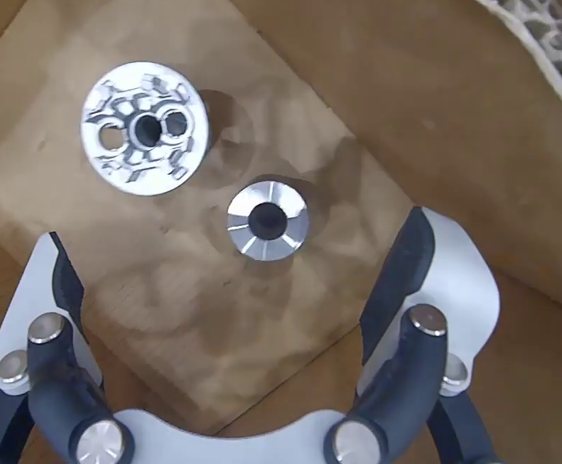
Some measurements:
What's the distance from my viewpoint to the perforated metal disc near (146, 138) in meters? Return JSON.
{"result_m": 0.149}
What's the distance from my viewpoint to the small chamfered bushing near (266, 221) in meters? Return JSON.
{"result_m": 0.167}
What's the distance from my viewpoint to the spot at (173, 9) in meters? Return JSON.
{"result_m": 0.179}
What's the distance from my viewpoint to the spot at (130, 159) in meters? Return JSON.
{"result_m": 0.150}
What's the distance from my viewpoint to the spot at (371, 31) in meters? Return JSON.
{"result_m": 0.089}
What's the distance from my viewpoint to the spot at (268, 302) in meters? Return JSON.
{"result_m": 0.230}
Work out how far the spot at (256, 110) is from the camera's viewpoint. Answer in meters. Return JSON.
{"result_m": 0.196}
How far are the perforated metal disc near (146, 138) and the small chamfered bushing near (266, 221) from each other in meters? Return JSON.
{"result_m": 0.069}
